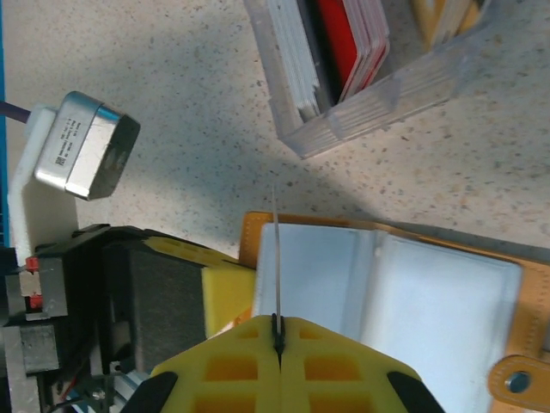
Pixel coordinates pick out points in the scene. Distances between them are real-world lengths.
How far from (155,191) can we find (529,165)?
0.28 m

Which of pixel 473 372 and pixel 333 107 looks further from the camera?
pixel 473 372

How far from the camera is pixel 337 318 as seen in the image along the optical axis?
18.6cm

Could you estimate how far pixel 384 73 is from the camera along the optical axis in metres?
0.18

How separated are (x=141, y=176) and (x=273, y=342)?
0.29 metres

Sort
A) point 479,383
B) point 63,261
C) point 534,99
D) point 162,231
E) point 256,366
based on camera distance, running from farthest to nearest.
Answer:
point 162,231 → point 479,383 → point 534,99 → point 63,261 → point 256,366

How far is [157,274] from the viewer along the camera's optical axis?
15.0cm

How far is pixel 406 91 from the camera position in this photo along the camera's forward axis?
0.17m

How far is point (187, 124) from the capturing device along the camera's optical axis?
0.28 m

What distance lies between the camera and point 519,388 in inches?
5.98

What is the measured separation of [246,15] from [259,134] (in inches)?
3.35

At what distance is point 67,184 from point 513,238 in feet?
0.66

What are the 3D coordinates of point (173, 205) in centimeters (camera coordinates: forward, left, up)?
(30.0, 9.2, 0.4)

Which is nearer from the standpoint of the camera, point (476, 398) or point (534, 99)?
point (534, 99)

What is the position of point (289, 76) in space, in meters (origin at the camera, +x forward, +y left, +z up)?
(0.153, -0.006, 0.061)

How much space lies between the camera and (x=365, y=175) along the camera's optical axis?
19.5 cm

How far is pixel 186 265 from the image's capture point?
0.500 ft
